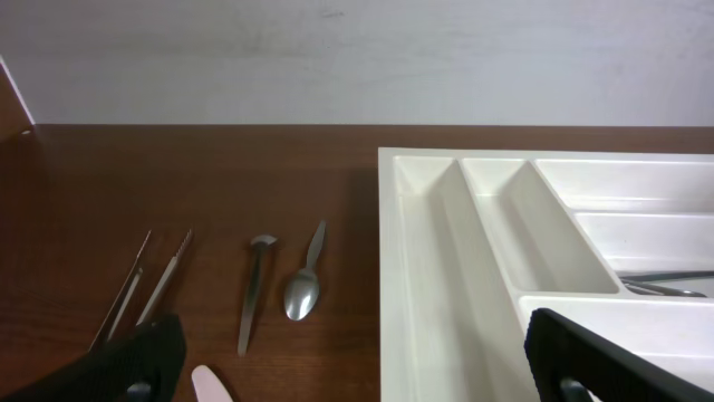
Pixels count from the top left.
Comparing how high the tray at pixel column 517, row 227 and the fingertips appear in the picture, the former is higher.
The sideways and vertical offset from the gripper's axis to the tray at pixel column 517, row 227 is 0.174 meters to the right and 0.127 meters down.
